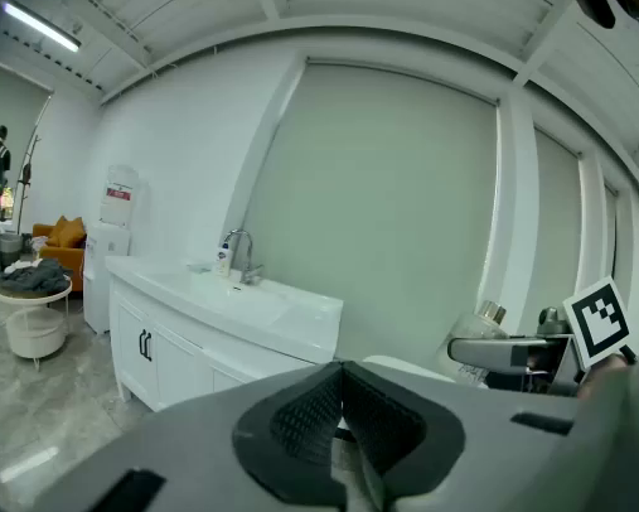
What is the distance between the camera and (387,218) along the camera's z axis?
1.058 metres

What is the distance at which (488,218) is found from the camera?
0.945 m

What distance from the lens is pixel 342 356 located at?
3.416ft

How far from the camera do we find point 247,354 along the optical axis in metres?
0.491

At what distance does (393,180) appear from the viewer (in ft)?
3.504

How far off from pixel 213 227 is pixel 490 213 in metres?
1.737

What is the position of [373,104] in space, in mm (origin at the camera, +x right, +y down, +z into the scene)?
(360, -1088, 1132)

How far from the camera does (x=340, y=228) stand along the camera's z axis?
1100mm

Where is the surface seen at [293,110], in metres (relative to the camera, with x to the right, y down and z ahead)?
(-0.210, -1.076, 1.234)

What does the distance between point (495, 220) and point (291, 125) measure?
4.997 feet

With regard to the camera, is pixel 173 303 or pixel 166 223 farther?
pixel 166 223

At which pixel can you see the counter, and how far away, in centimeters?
[235, 304], 82.4 centimeters

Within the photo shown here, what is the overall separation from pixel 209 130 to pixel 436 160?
156.2 cm

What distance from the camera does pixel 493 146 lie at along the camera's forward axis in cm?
95.9

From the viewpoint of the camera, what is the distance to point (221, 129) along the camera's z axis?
3.741ft

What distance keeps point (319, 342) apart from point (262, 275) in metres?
0.771

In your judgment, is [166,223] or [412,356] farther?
[166,223]

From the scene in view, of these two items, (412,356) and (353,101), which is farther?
(353,101)
